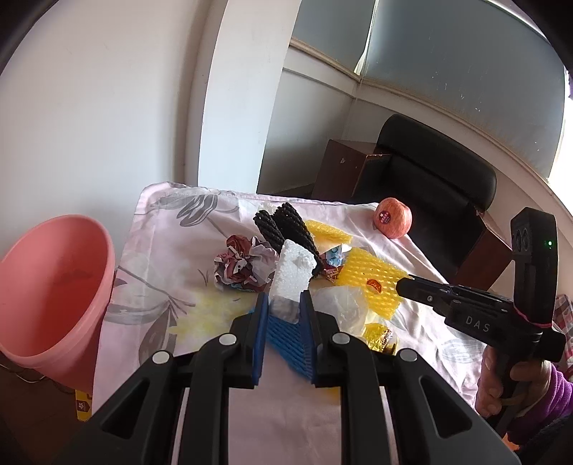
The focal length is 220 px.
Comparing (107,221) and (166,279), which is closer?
(166,279)

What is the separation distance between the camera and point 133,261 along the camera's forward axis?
0.219 metres

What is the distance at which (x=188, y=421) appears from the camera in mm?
40

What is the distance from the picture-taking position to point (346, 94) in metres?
1.261

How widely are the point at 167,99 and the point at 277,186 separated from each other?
93.8cm

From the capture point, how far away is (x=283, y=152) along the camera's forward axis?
1217 millimetres

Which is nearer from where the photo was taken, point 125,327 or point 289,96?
point 125,327

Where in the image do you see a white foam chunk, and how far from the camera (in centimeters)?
(294, 272), 15.7 centimeters

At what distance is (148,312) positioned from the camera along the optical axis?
0.182m

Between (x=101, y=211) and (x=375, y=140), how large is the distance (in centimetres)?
164.1

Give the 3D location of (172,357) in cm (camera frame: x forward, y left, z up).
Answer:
(6.7, 4.2, -4.3)

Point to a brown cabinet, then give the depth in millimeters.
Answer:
(340,168), 850 millimeters

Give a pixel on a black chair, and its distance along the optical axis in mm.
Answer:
(430, 172), 996 mm

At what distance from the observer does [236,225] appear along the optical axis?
1.070 feet

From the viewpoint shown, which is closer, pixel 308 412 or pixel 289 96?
pixel 308 412

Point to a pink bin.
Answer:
[54, 286]

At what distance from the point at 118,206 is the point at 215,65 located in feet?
1.687

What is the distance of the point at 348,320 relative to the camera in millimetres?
179

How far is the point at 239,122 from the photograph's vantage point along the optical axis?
0.612m

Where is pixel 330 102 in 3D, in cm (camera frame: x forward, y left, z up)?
(120.8, -29.5, 92.0)

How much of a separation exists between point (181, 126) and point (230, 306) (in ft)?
2.042
